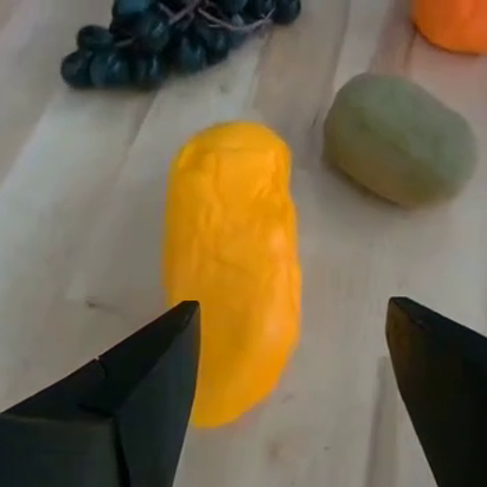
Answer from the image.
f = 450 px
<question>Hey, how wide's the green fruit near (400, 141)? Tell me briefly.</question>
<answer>Something like 2.6 inches.</answer>
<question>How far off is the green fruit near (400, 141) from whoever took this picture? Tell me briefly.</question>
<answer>Roughly 7.4 inches from the viewpoint.</answer>
